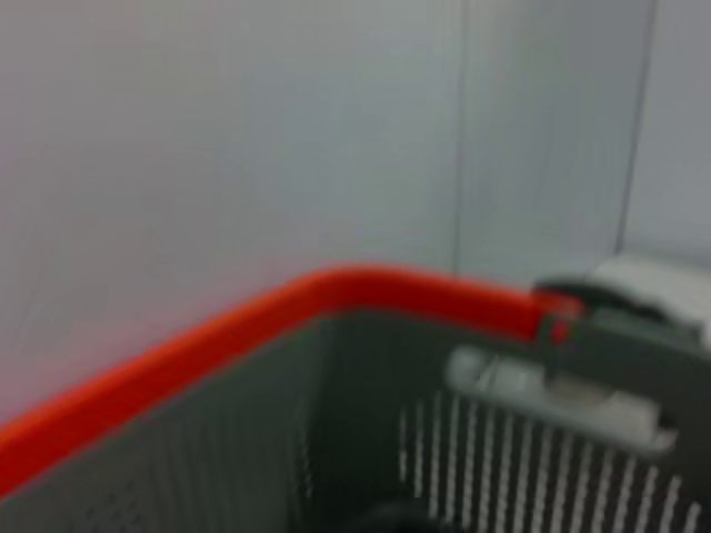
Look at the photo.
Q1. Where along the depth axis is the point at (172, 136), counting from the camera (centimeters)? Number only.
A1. 29.1

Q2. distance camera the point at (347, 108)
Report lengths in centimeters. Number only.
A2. 38.0

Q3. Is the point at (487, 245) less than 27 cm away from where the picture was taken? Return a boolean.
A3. False

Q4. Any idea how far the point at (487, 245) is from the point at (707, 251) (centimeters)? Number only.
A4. 39.9

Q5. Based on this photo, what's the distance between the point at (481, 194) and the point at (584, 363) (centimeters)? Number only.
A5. 24.4

